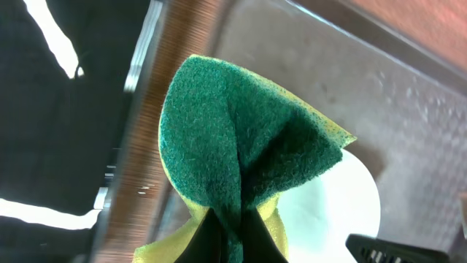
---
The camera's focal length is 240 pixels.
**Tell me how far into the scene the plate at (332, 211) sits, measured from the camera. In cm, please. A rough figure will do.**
24

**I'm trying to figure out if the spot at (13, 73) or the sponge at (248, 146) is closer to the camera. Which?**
sponge at (248, 146)

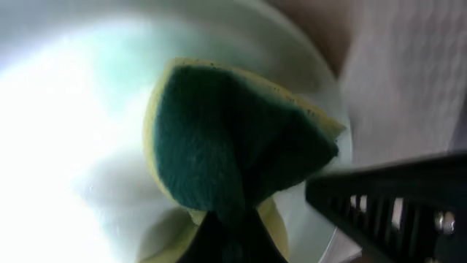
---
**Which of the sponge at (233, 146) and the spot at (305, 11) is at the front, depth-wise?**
sponge at (233, 146)

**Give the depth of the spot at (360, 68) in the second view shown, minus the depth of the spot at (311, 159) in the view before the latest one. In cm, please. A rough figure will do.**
5

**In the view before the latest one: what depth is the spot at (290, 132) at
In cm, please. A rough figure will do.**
9

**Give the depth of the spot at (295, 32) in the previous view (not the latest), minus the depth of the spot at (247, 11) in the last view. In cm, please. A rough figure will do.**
9

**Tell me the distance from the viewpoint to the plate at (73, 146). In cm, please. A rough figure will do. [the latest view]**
8

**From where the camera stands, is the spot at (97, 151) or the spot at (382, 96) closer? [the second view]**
spot at (97, 151)

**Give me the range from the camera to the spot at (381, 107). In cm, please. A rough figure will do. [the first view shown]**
23

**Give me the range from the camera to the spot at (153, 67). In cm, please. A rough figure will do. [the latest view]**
9

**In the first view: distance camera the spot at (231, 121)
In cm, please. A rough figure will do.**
9

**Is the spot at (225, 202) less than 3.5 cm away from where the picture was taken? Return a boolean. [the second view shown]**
false

